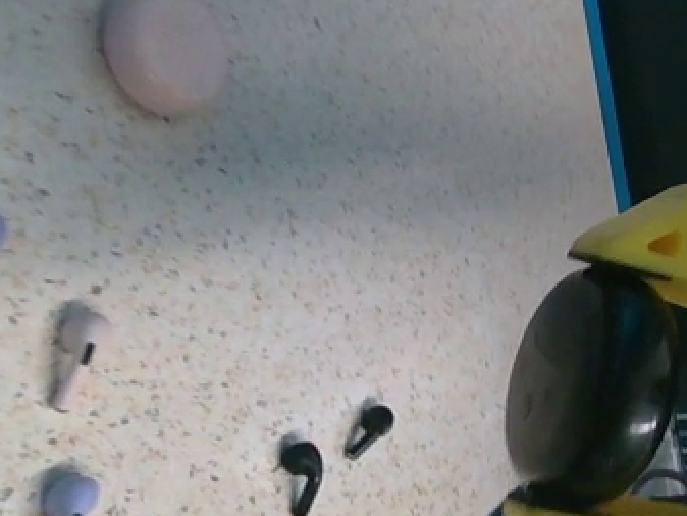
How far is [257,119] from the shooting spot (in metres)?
0.354

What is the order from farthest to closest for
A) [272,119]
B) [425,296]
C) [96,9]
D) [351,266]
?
1. [425,296]
2. [351,266]
3. [272,119]
4. [96,9]

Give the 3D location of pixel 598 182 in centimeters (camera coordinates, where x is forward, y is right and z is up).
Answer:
(67.6, 22.3, 6.6)

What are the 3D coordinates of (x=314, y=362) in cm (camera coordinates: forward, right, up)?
(36.5, -1.2, -4.7)

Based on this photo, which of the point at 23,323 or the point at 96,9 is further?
the point at 96,9

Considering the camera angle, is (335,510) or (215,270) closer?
(215,270)

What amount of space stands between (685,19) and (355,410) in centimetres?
53.5

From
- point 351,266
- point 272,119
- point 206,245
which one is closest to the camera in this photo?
point 206,245

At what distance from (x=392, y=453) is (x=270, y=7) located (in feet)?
0.734

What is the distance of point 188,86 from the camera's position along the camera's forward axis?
30.4 centimetres

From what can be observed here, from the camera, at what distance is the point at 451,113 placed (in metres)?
0.488

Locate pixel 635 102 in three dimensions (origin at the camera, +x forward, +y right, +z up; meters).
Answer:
(0.746, 0.283, 0.151)

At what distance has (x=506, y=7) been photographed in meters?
0.566

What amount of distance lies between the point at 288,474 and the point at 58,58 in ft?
0.610

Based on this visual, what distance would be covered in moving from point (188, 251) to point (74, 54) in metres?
0.081

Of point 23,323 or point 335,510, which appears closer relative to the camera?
point 23,323

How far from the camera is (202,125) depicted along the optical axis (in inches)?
13.00

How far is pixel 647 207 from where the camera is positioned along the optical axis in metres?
0.158

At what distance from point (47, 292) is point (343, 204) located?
0.162 metres

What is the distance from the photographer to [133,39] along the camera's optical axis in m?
0.289

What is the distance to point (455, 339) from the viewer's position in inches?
18.14

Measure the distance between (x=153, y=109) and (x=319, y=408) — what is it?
5.86 inches

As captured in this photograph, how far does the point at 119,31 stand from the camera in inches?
11.36
